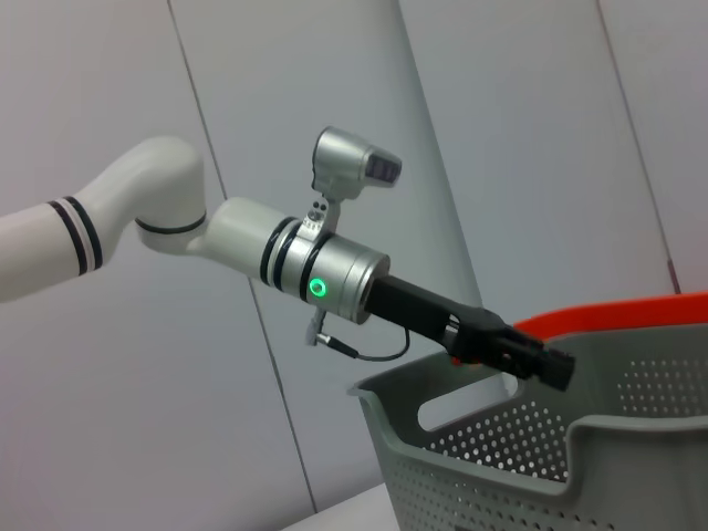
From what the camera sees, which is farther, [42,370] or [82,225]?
[42,370]

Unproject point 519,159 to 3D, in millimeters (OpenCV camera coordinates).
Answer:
(188, -129, 798)

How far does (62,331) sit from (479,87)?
0.58 metres

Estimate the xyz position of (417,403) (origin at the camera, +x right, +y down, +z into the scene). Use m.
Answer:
(0.051, 0.122, 0.603)

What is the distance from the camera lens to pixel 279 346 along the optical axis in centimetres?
89.4

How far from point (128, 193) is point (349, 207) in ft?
1.53

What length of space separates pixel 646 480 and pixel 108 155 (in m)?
0.74

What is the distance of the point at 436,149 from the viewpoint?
101.5 centimetres

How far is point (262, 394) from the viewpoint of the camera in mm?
879

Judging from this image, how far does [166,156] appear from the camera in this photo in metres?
0.52

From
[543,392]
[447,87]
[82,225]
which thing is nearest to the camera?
[82,225]

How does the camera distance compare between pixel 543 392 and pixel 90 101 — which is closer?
pixel 543 392

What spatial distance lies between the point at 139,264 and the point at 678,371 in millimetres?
612

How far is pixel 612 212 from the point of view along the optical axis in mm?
671

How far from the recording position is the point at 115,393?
813mm

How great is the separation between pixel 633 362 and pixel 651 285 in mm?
82

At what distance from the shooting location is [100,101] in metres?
0.84

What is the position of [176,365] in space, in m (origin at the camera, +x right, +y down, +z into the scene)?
(-0.231, 0.122, 0.842)

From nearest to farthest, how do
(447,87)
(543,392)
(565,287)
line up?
(543,392) < (565,287) < (447,87)

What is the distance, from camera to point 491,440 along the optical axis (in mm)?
629

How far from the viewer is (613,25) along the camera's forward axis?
2.002 feet

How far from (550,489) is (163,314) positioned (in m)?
0.61
